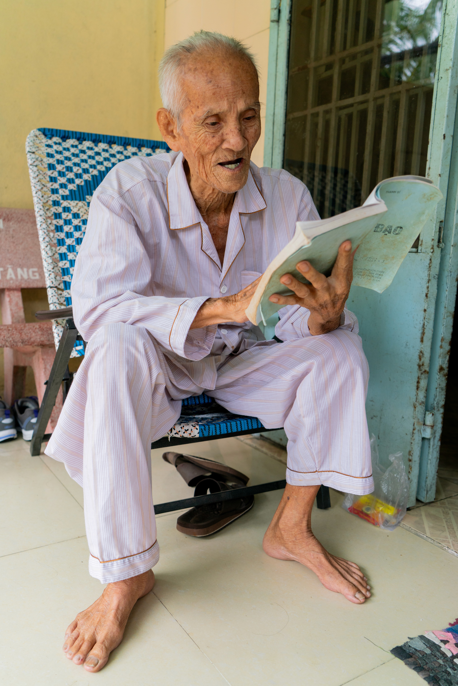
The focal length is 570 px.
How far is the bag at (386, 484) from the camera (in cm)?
138.9
